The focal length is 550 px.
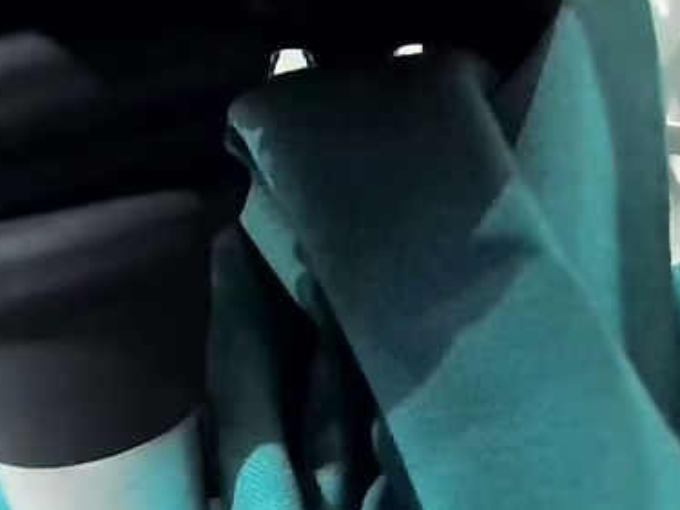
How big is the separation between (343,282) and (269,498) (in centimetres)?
3.0

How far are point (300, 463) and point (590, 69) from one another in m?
0.063

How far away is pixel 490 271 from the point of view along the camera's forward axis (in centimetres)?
6.5

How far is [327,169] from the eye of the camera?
0.065 metres

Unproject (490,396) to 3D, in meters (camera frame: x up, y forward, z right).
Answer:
(-0.016, 0.064, 0.017)

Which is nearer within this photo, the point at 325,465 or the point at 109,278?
the point at 109,278

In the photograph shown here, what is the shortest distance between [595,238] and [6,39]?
72mm

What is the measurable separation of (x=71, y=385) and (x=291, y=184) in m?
0.033

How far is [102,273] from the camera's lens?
50mm

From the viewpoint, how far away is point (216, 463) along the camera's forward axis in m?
0.068

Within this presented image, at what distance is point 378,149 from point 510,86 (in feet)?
0.070

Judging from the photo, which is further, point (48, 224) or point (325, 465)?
point (325, 465)

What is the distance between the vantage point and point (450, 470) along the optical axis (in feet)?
0.210

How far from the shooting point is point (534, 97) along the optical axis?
7.7 centimetres

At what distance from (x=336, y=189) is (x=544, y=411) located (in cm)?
3.4

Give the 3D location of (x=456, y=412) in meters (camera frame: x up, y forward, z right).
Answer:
(-0.018, 0.064, 0.013)

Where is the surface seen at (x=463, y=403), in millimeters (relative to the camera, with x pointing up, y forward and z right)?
(-17, 64, 14)

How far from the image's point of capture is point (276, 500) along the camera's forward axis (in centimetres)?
6.7

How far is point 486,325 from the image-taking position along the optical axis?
65 millimetres

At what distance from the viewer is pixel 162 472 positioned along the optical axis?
0.058 meters
